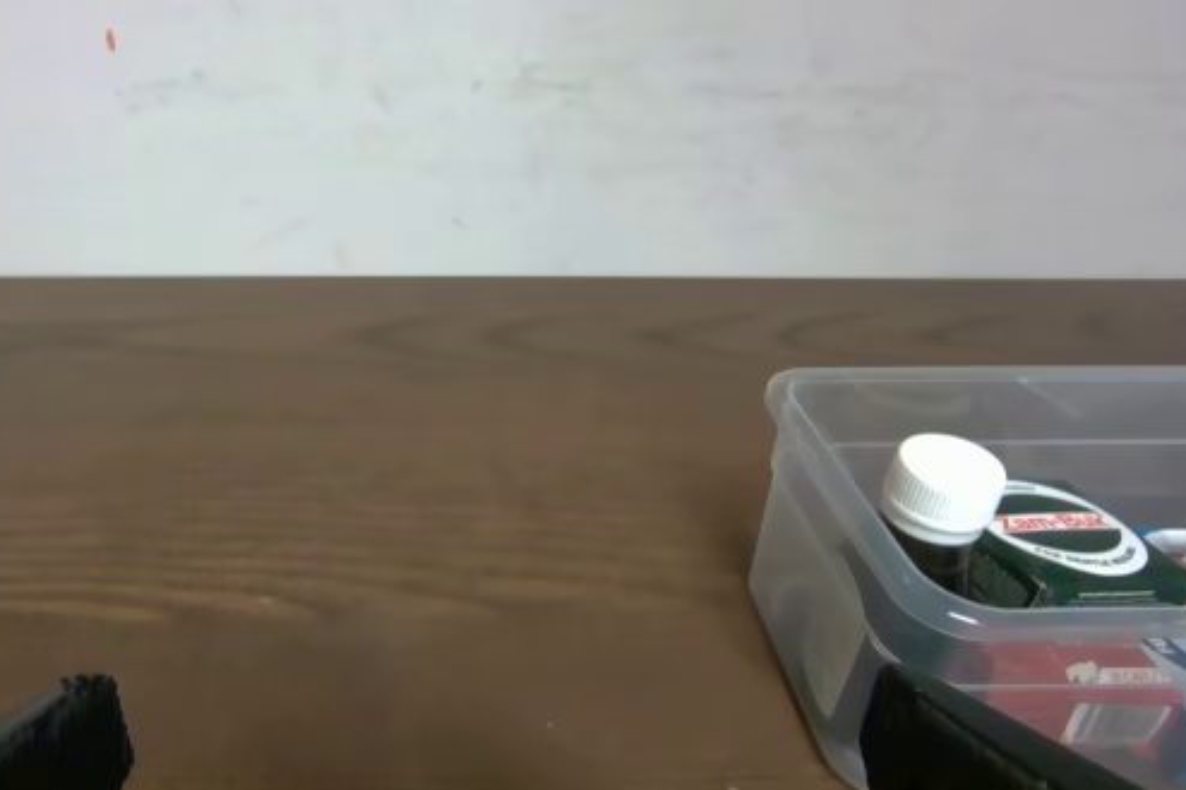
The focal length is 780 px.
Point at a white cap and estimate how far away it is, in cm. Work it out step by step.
Pixel: (942, 488)
Edge pixels: (925, 541), (959, 438)
Size in pixels = sqrt((959 - 925)^2 + (541 - 438)^2) = 108 px
Real size: about 3.3 cm
Depth = focal length * real size / size in pixels = 780 * 3.3 / 108 = 23.8 cm
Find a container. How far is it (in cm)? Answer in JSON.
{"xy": [1112, 675], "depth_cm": 22.0}
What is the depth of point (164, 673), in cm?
29.7
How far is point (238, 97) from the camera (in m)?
0.531
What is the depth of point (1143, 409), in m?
0.320
